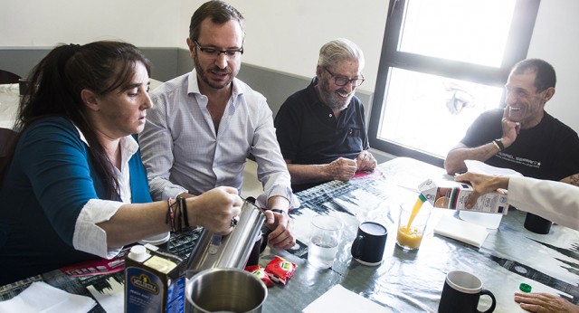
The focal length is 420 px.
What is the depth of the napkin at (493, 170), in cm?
172.3
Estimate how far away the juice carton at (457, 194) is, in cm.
145.3
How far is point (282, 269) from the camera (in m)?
1.08
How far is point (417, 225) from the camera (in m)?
1.34
